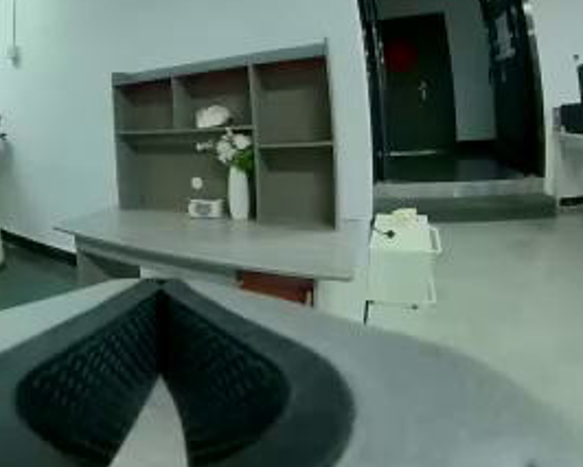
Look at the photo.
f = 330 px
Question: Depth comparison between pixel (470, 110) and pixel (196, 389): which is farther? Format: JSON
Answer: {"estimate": "pixel (470, 110)"}

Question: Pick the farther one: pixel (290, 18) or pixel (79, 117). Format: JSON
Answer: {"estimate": "pixel (79, 117)"}

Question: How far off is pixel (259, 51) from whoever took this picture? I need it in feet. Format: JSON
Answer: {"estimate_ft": 4}

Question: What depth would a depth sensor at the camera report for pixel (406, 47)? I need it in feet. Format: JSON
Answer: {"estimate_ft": 12}

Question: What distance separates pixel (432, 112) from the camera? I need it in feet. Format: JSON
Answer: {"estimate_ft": 13}

